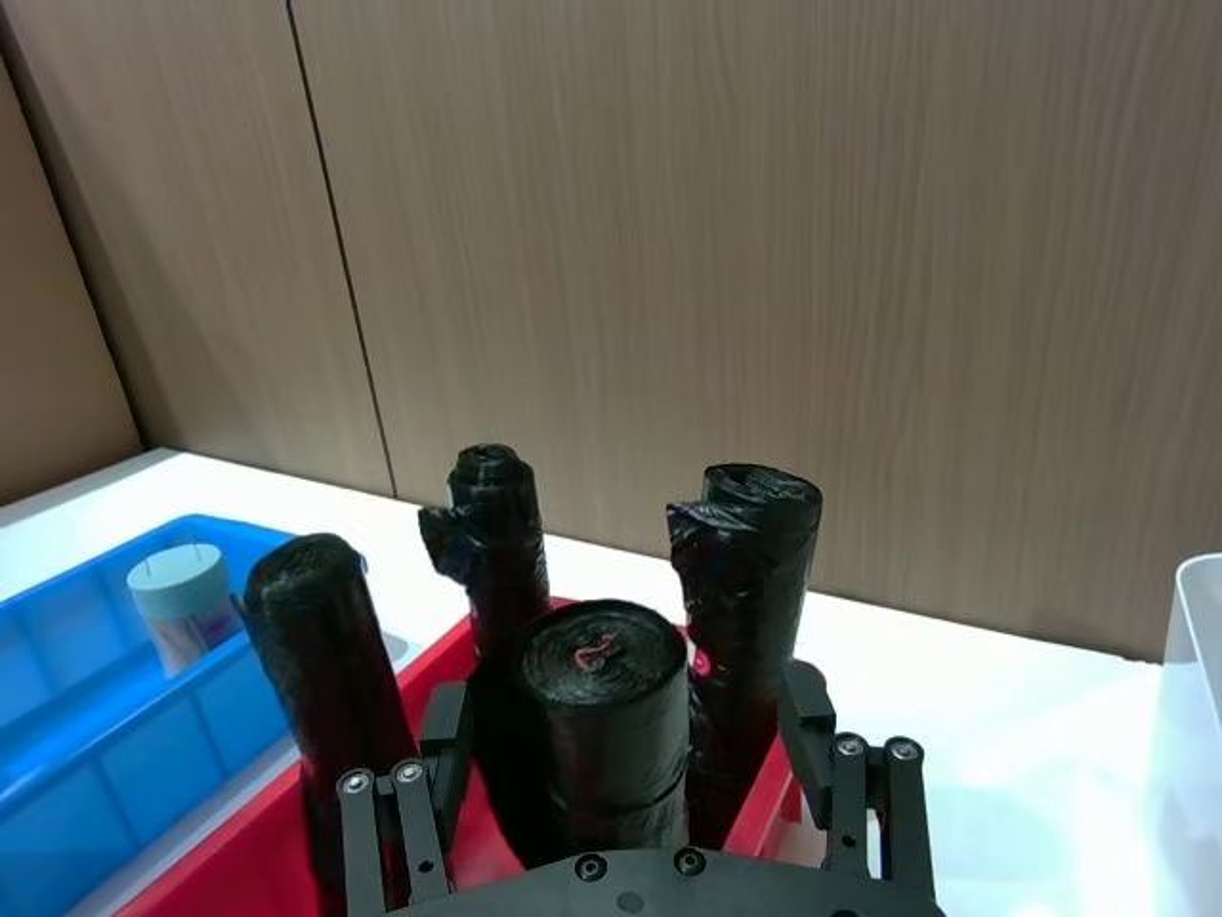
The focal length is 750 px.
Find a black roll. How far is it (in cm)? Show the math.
Position in the image: (600, 669)
Edge pixels: (536, 734), (688, 717)
Size in pixels = √((688 - 536)² + (734 - 717)²) = 153 px
Physical size ≈ 4.0 cm
Depth = focal length × physical size / size in pixels = 750 × 4.0 / 153 = 19.6 cm
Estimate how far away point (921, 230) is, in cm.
38.8
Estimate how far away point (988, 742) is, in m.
0.371
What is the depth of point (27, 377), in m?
0.776
